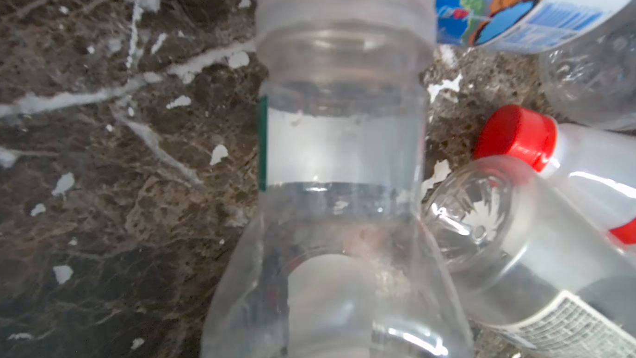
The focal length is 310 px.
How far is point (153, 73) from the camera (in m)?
0.12
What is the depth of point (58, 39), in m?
0.11
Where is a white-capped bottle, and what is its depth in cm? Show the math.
Position in the image: (570, 296)
Edge pixels: (531, 354), (618, 247)
Apparent size = sqrt((618 - 531)^2 + (354 - 247)^2) = 138 px
True size: about 4.9 cm
Distance from the camera = focal length * true size / apparent size = 310 * 4.9 / 138 = 11.0 cm
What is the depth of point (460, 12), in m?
0.10
